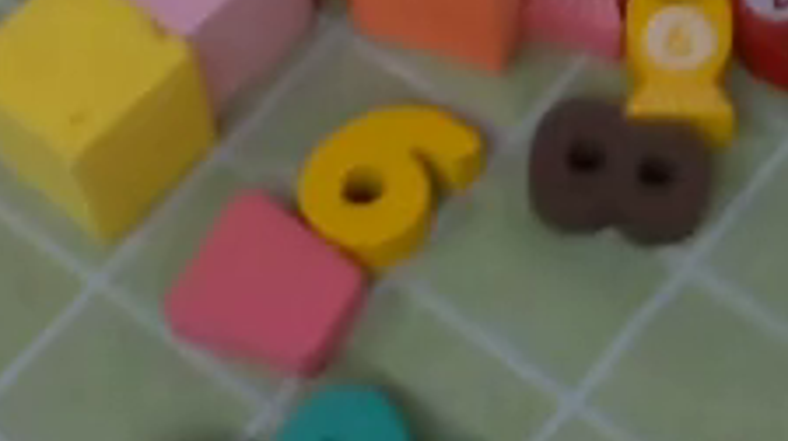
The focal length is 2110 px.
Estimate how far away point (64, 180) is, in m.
0.436
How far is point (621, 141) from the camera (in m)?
0.456
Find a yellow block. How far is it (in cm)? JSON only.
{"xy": [85, 99], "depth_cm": 42.7}
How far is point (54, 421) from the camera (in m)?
0.441
